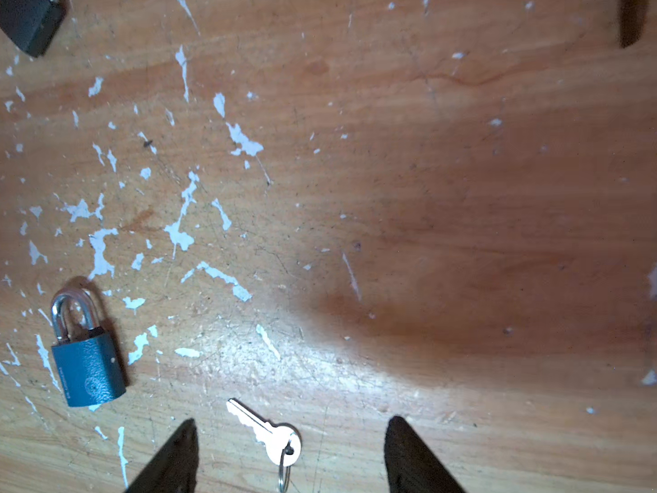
Is the dark padlock at [86, 361] too wide for fingers limited to a 2 cm opening?
a. No
b. Yes
b
If the silver key at [279, 436] stays put, which way does the black padlock at [29, 19] go to reach it, right or left?
a. left
b. right
b
Across the image, toward the silver key at [279, 436], which way does the dark padlock at [86, 361] need to go? Left or right?
a. left
b. right
b
To get to the silver key at [279, 436], does the black padlock at [29, 19] need to travel up or down in the frame?
a. up
b. down
b
Image-space vertical direction needed to move the dark padlock at [86, 361] onto the silver key at [279, 436]: up or down?
a. up
b. down
b
